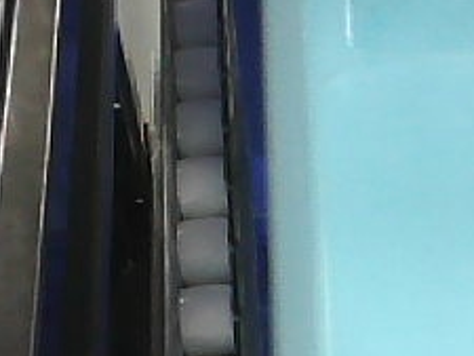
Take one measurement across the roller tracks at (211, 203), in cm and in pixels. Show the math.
Physical size ~ 3.5 cm
Edge pixels: (168, 204), (248, 203)
Size in pixels = sqrt((248 - 168)**2 + (204 - 203)**2) = 80 px
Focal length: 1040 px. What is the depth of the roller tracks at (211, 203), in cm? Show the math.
Depth = focal length * physical size / size in pixels = 1040 * 3.5 / 80 = 45.5 cm
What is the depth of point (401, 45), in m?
0.236
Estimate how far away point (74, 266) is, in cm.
41.2
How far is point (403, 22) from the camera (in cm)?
23.4
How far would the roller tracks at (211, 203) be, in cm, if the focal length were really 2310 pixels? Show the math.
Depth = focal length * physical size / size in pixels = 2310 * 3.5 / 80 = 101.1 cm
